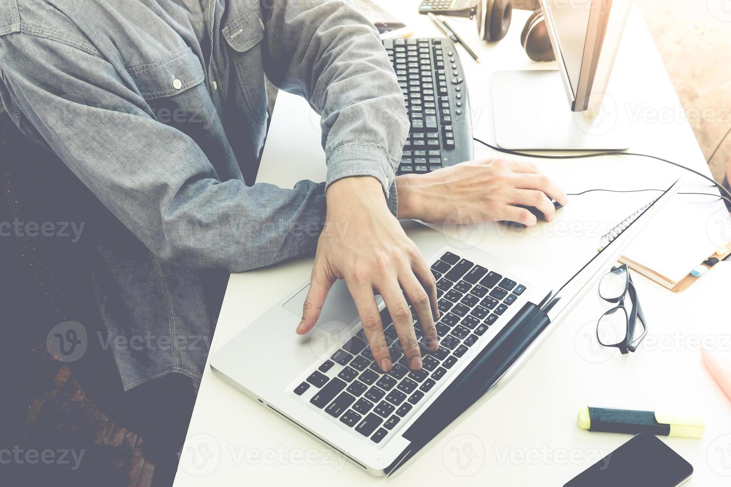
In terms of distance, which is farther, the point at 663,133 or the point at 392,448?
the point at 663,133

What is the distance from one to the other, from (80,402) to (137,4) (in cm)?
113

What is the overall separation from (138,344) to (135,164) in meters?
0.32

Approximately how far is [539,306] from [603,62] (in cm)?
40

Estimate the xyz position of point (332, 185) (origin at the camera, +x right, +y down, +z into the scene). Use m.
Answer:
(-0.04, -0.08, 0.70)

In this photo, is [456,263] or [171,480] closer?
[456,263]

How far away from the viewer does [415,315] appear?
0.63m

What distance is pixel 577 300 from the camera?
0.55 metres

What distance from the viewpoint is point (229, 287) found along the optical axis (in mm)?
691

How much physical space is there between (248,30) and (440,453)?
727 millimetres

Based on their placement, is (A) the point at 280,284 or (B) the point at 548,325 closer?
(B) the point at 548,325

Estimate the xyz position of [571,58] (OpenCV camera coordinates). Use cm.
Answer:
(32, -29, 84)

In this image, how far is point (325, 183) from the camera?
2.41ft

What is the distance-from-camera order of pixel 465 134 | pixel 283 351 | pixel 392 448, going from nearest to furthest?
pixel 392 448 < pixel 283 351 < pixel 465 134

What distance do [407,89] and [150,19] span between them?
43 cm

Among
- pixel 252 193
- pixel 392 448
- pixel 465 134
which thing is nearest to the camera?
pixel 392 448

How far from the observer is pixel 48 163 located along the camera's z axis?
650mm

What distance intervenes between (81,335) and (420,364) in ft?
1.57

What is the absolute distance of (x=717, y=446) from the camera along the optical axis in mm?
535

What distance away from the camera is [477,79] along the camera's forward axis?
1.04 m

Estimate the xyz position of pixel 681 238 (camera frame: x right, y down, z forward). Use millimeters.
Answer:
(427, -7, 724)

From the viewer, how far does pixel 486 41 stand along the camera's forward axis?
1137 millimetres

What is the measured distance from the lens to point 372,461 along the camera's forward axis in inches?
19.5
